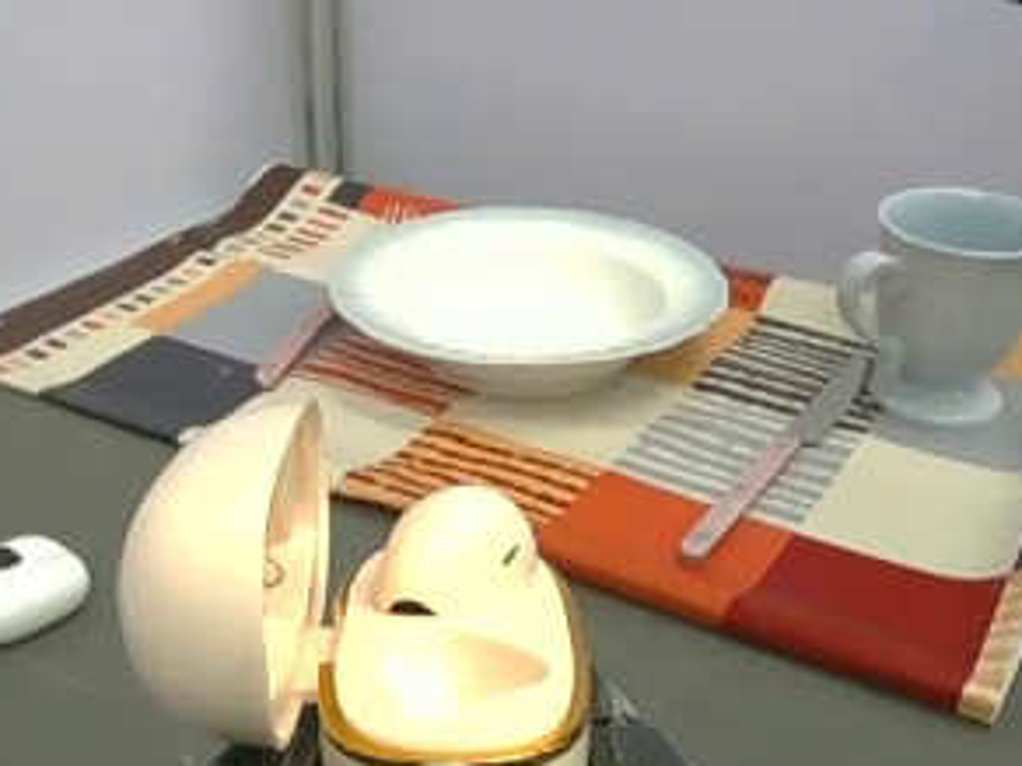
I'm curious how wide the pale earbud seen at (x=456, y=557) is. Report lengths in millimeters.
15 millimeters
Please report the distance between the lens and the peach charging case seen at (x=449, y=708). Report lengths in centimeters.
10.9 centimeters
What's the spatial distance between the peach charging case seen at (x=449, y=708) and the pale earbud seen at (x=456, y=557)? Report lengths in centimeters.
2.2 centimeters
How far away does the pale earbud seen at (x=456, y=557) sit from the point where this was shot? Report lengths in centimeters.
12.7 centimeters
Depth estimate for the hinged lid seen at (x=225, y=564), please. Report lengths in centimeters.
10.4 centimeters
